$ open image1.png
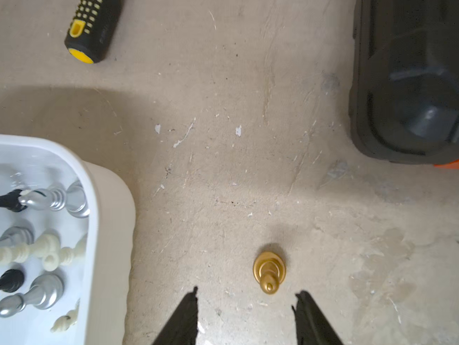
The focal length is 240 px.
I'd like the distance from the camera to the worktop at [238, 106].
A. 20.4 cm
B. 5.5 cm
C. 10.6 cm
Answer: A. 20.4 cm
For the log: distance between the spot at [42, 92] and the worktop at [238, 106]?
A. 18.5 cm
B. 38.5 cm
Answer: A. 18.5 cm
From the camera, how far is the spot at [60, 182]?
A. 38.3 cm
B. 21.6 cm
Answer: B. 21.6 cm
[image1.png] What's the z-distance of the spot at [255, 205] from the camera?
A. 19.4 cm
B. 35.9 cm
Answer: A. 19.4 cm
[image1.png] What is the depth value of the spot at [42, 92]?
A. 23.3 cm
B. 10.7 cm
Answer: A. 23.3 cm
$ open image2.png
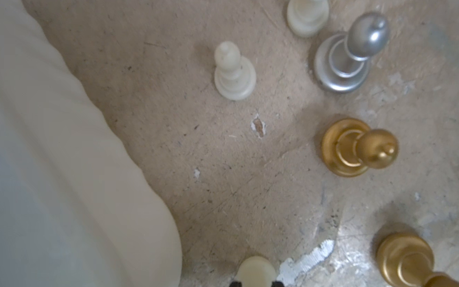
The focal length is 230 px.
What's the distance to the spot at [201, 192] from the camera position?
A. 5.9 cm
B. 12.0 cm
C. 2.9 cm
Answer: B. 12.0 cm
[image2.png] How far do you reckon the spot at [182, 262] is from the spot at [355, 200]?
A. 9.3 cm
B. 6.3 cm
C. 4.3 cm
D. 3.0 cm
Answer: A. 9.3 cm
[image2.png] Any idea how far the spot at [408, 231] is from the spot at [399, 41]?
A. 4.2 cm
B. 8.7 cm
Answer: B. 8.7 cm
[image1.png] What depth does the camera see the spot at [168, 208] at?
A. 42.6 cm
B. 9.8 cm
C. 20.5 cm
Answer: C. 20.5 cm
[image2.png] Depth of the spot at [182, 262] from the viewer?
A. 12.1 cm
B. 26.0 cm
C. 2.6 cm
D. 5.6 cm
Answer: A. 12.1 cm
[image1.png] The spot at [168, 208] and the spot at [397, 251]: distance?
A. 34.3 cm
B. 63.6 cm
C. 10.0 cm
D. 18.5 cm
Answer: D. 18.5 cm
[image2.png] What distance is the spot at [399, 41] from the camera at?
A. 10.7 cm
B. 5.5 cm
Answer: A. 10.7 cm
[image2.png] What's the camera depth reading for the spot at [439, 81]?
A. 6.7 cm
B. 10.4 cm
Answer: B. 10.4 cm
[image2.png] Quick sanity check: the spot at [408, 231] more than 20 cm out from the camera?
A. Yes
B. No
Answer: B. No
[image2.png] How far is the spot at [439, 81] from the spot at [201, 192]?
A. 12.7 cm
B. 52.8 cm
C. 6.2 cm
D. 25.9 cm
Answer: A. 12.7 cm
